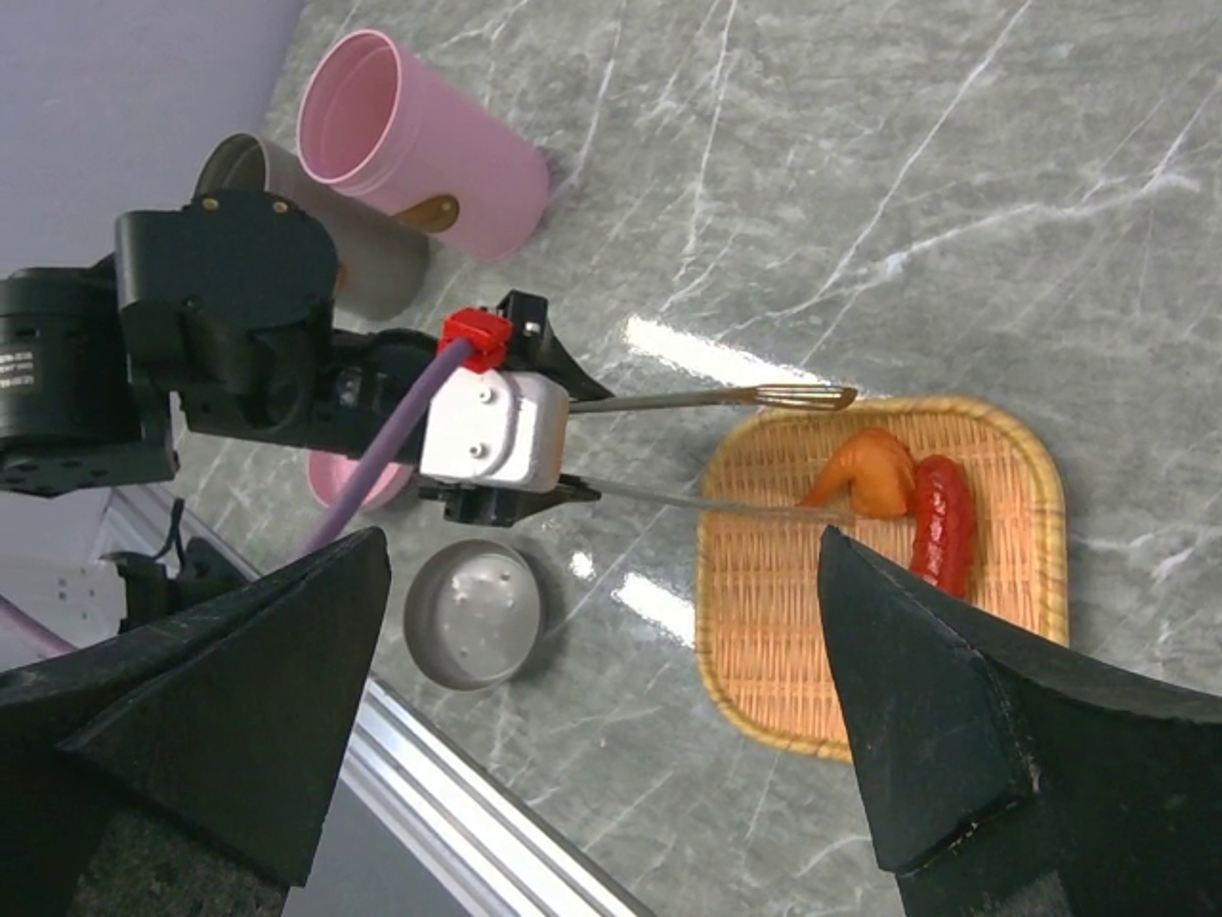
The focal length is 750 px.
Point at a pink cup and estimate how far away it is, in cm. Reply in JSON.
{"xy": [388, 134], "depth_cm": 47.4}
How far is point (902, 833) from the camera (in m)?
0.103
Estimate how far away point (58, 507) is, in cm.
86.1
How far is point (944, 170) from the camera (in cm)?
44.2
